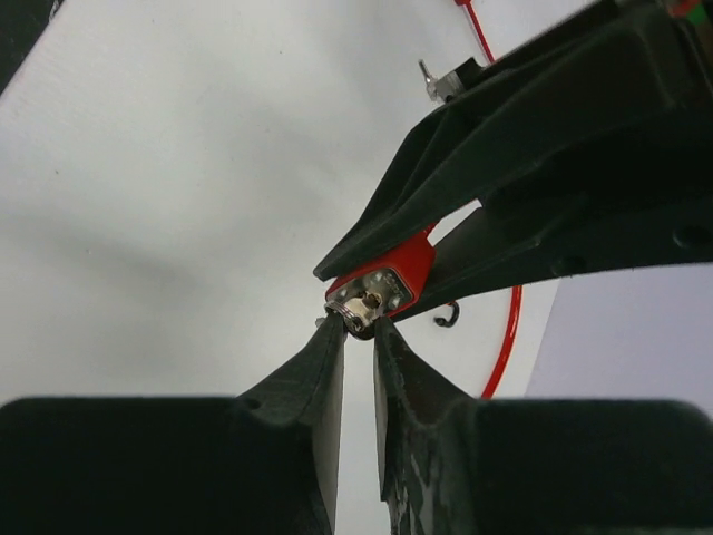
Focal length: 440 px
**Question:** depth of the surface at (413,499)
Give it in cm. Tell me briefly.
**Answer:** The estimated depth of the surface at (413,499) from the camera is 6.2 cm.

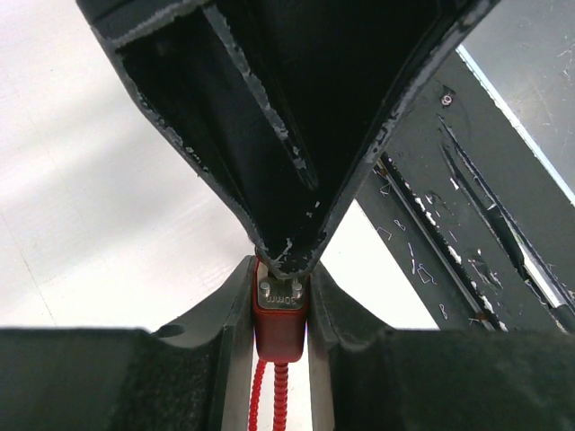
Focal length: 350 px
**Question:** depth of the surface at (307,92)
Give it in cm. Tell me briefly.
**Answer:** The estimated depth of the surface at (307,92) from the camera is 7.3 cm.

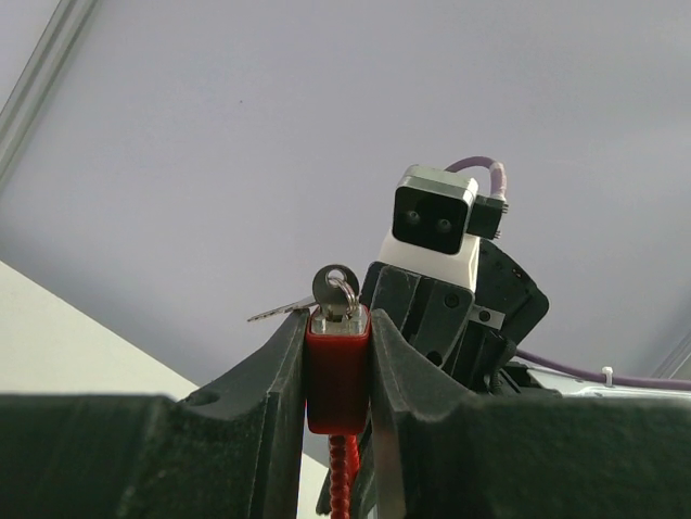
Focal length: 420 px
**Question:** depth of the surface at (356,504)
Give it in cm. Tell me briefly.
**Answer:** The estimated depth of the surface at (356,504) from the camera is 15.1 cm.

